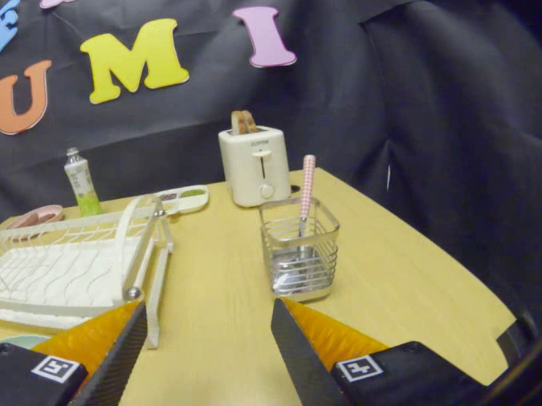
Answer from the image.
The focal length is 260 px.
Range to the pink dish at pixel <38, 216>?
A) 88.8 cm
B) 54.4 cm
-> B)
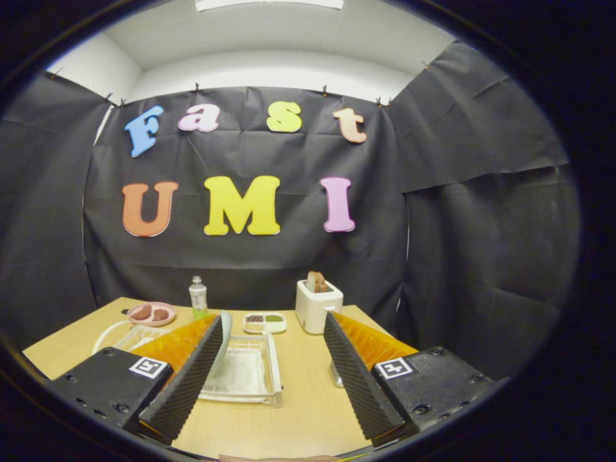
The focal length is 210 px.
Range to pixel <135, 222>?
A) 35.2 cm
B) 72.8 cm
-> B)
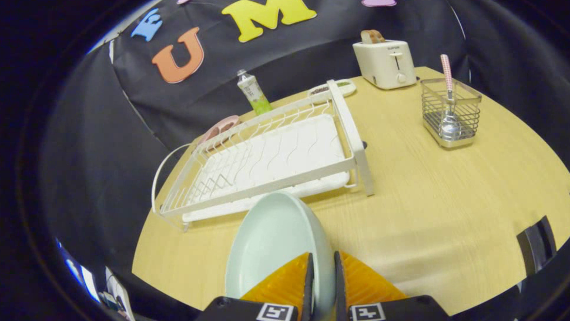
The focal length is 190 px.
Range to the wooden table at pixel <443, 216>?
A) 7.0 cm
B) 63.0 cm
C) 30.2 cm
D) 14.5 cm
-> D)
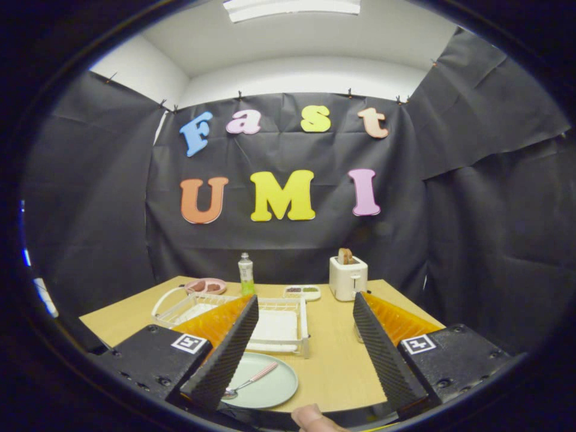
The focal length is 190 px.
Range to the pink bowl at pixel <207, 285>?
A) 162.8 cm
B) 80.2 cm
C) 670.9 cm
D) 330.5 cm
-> B)
